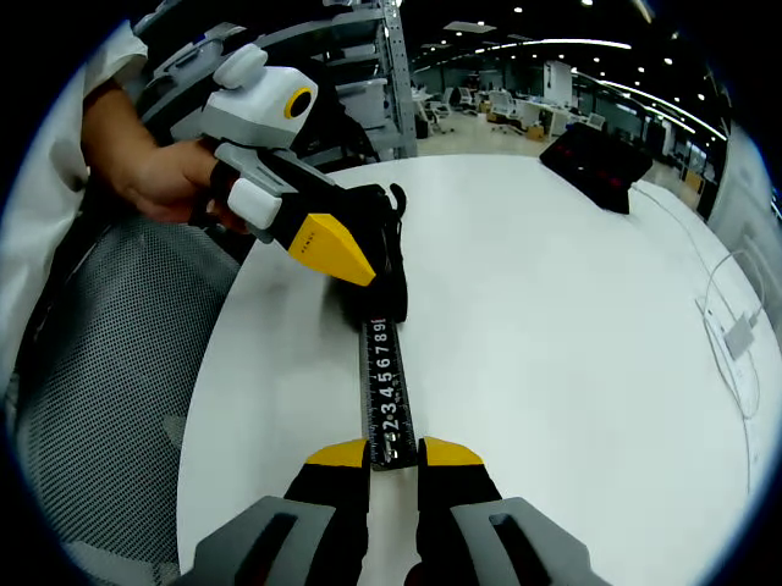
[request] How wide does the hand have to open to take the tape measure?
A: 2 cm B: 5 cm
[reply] A
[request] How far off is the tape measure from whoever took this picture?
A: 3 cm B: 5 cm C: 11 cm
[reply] C
